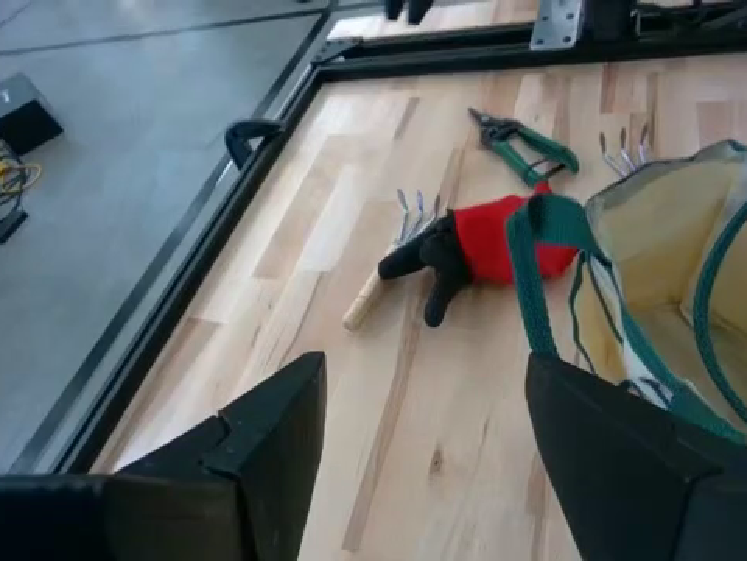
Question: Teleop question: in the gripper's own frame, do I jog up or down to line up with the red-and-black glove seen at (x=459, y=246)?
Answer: down

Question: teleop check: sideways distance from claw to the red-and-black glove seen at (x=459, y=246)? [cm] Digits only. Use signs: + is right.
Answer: +5.1

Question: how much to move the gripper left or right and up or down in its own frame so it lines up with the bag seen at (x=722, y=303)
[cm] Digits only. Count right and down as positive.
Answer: +21.8, +7.1

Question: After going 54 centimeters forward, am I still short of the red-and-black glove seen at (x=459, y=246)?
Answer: No

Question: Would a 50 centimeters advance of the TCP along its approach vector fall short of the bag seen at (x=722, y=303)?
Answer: No

